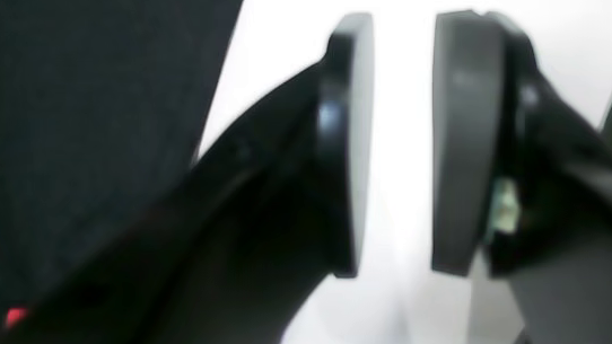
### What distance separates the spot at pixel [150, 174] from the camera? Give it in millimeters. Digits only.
218

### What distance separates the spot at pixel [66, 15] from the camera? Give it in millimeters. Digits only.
246

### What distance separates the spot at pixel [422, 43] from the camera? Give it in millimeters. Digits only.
193

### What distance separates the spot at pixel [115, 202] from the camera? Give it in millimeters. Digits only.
220

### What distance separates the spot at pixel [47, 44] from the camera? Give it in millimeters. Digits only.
246

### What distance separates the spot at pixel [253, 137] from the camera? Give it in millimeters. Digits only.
93

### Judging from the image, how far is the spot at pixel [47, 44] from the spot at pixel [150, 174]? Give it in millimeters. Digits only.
71

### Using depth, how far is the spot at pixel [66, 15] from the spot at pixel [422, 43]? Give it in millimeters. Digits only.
137

